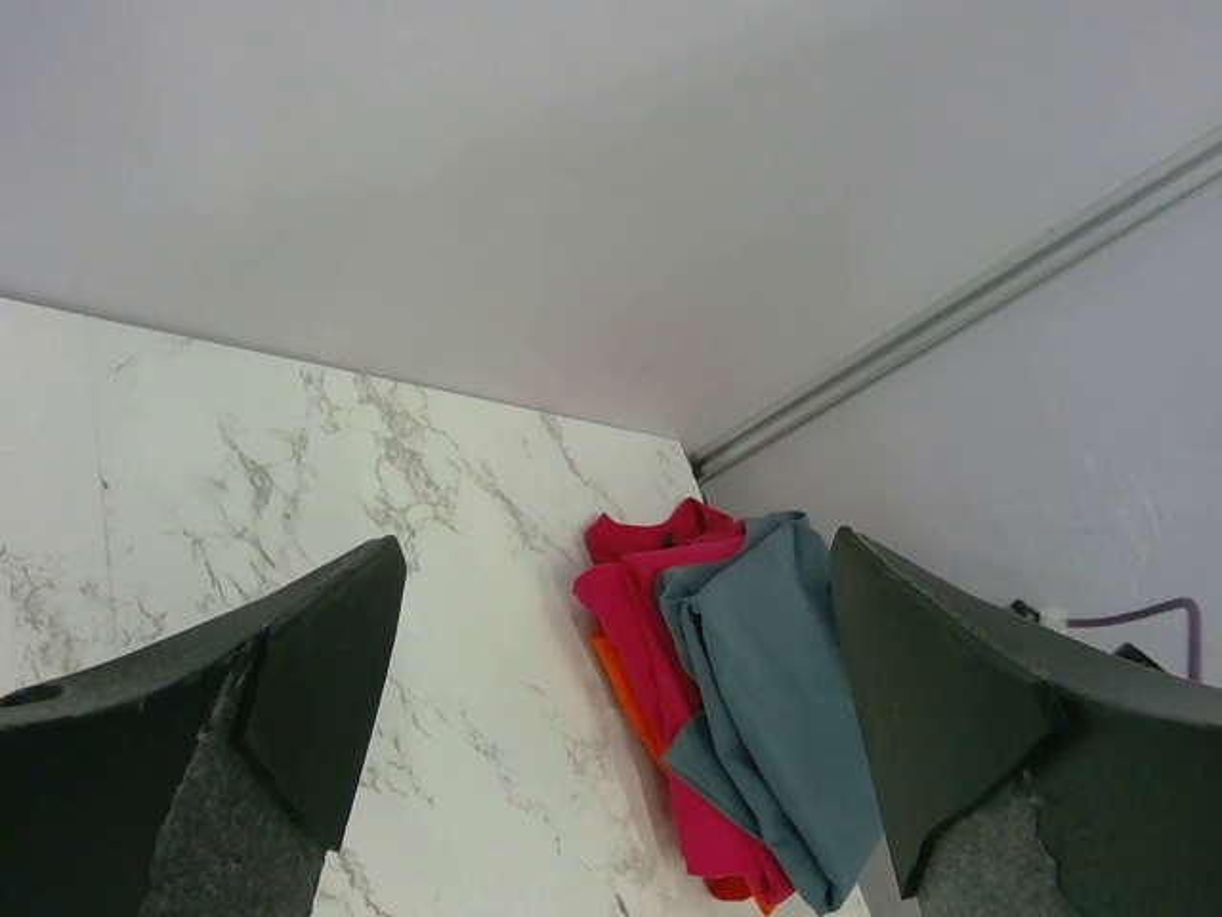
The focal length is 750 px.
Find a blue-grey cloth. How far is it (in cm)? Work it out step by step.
Location: (774, 753)
Edge pixels: (728, 560), (790, 879)
Span in the image = √((790 - 728)² + (879 - 560)²) = 325 px
Actual span ≈ 19.1 cm
Depth = focal length · actual span / span in the image = 750 · 19.1 / 325 = 44.1 cm
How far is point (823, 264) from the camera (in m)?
0.55
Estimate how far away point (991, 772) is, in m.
0.08
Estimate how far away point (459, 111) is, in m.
0.33
